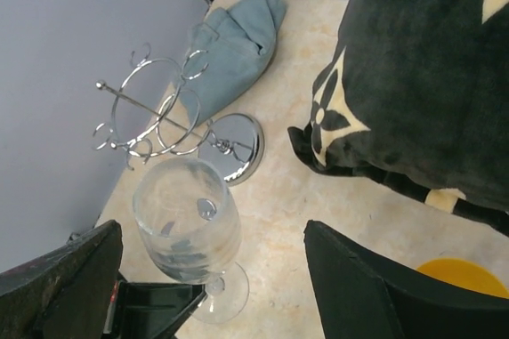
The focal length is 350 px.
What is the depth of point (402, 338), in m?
0.072
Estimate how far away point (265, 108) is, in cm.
67.4
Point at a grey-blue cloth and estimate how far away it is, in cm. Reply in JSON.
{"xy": [237, 36], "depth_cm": 71.3}
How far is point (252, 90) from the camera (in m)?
0.706
